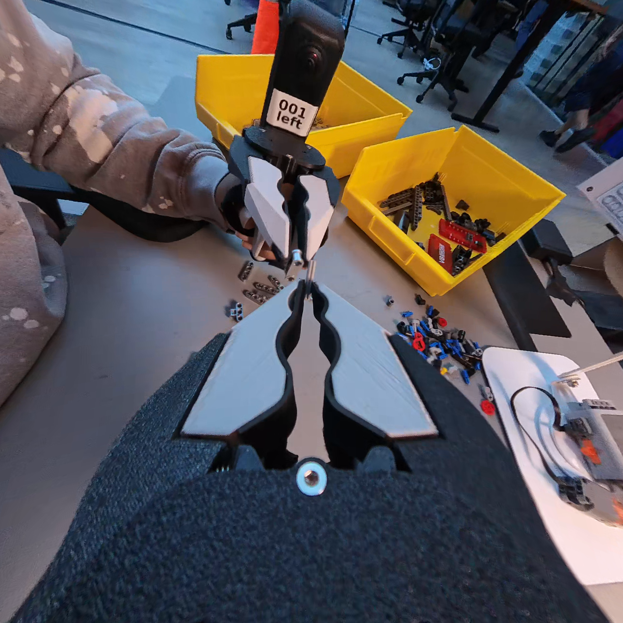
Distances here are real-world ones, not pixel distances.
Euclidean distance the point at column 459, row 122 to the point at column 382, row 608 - 144.9 in.
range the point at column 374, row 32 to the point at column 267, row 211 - 202.2 in.
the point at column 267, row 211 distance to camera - 6.6 in.
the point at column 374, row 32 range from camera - 140.5 in.
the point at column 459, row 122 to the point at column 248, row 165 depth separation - 99.5 in.
